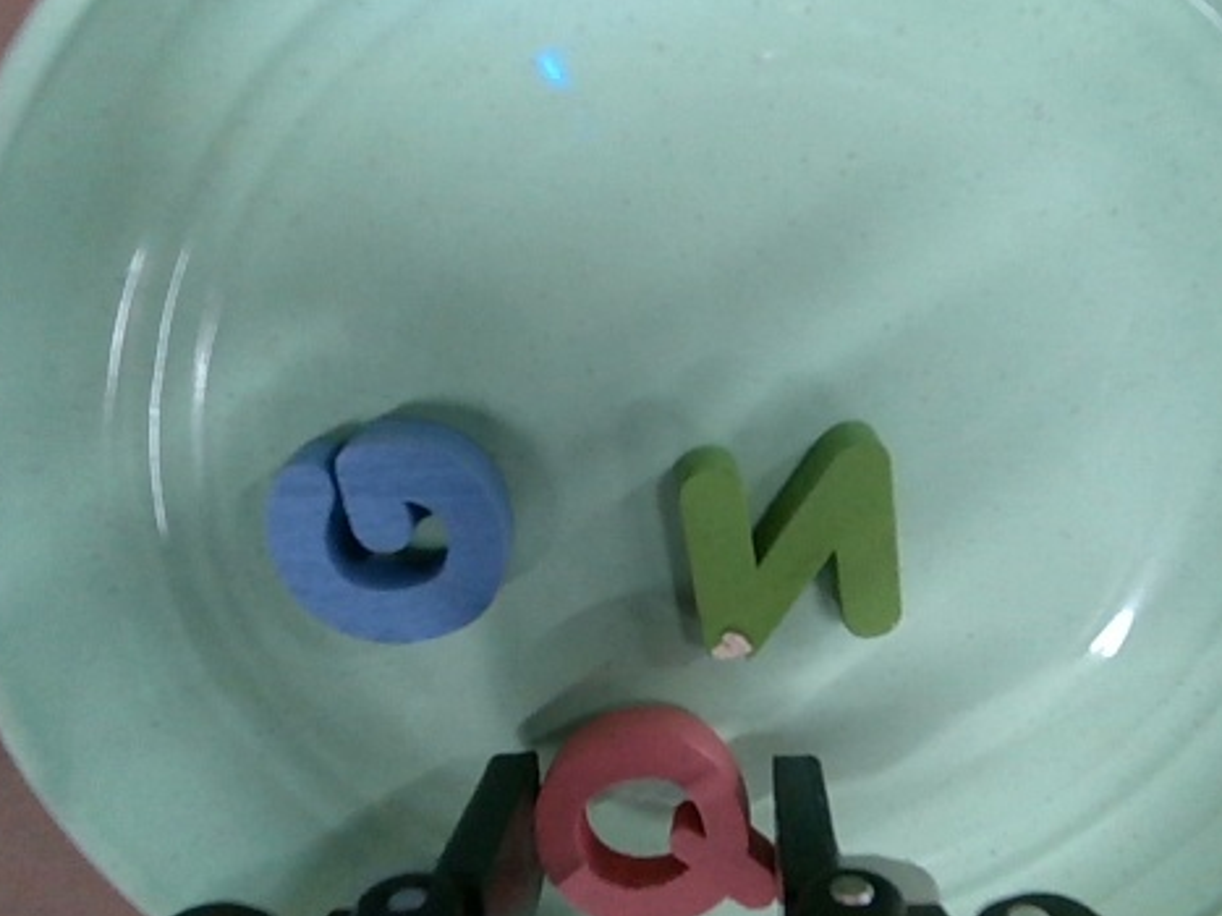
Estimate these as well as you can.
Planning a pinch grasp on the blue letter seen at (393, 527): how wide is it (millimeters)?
About 32 mm
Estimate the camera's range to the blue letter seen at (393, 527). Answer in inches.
About 5.2 in
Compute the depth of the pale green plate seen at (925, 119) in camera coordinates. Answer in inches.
About 5.0 in
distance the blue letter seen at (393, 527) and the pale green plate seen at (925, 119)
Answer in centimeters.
About 8.6 cm
